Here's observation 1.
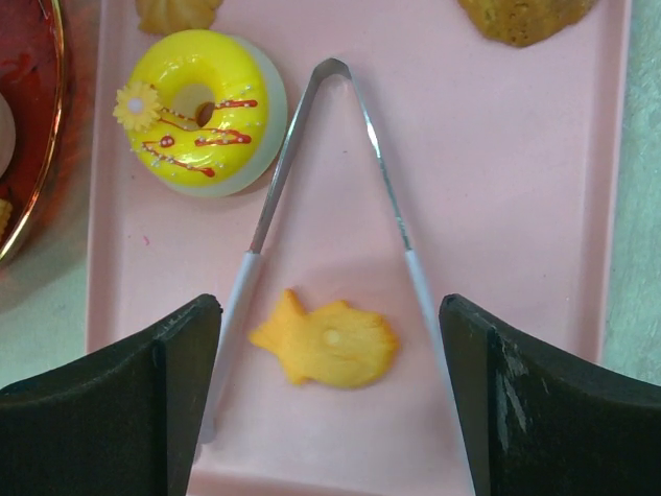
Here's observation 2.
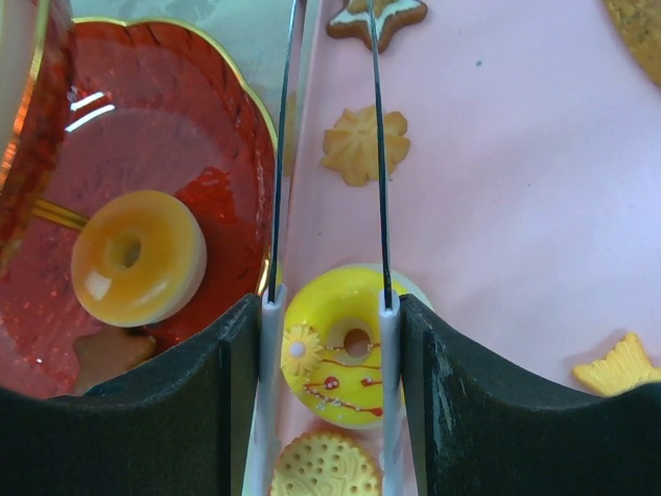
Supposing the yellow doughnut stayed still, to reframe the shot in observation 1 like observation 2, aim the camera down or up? Up.
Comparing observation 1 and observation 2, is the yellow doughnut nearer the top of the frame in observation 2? No.
